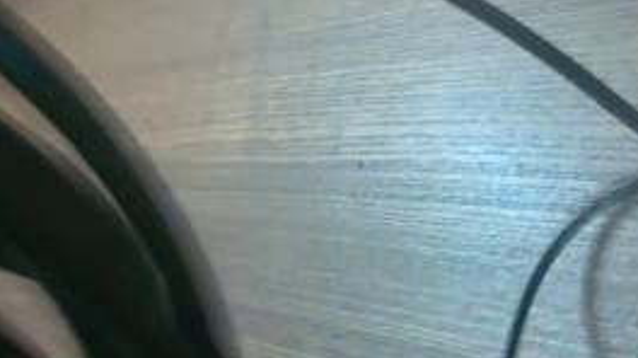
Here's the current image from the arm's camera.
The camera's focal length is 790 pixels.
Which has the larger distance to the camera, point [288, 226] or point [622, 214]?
Point [288, 226] is further.
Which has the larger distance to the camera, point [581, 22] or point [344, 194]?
Point [344, 194] is further.
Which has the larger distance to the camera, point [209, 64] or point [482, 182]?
Point [209, 64] is further.
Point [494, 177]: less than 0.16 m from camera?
No
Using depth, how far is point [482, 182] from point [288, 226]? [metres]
Roughly 0.104 m.
